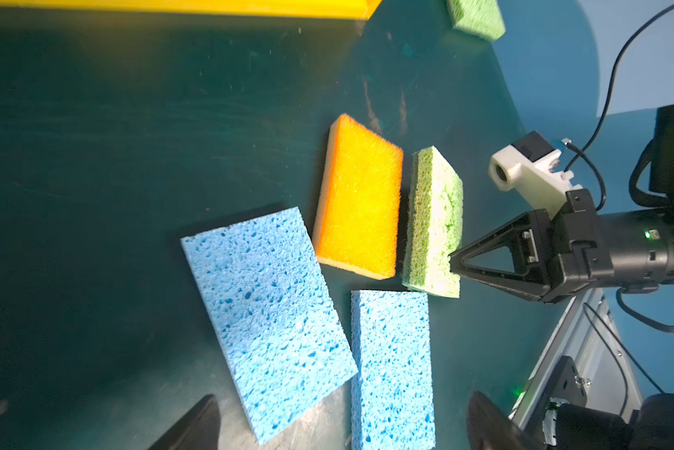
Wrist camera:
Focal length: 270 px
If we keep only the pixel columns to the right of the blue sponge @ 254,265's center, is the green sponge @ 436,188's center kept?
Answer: yes
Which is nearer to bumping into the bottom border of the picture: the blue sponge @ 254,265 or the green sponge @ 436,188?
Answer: the blue sponge
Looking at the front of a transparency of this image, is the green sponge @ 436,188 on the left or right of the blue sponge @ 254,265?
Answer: right
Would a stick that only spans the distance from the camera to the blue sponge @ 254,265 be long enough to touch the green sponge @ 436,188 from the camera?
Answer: no
